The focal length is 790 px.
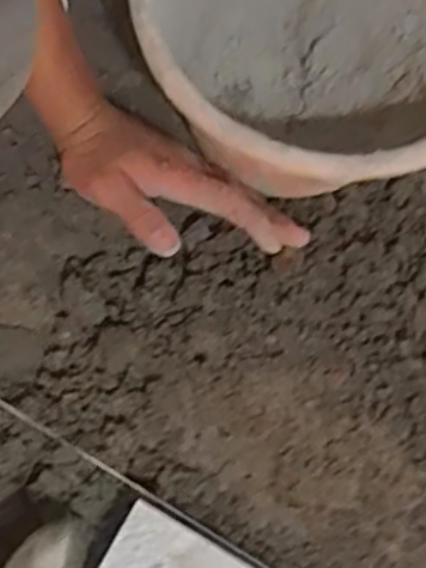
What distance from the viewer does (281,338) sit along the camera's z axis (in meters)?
0.584

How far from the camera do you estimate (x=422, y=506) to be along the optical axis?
573 mm

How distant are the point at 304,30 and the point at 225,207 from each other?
179mm

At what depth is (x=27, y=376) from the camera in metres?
0.563

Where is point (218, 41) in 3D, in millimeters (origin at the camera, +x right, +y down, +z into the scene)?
(3, -175, 587)

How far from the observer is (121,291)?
1.924ft

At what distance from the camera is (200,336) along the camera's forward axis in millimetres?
563

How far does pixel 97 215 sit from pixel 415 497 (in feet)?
1.003

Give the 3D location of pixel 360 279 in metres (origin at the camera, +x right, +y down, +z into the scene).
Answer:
(0.105, -0.003, 0.591)

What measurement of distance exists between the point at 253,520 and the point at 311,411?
8.8 cm

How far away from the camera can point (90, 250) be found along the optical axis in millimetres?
595

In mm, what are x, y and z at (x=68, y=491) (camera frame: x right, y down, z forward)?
(-100, 143, 535)

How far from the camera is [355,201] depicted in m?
0.619

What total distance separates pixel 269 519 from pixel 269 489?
20 millimetres

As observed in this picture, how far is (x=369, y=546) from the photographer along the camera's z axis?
560 mm

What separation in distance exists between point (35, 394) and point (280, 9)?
1.125 feet

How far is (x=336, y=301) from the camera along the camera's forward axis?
59.2cm
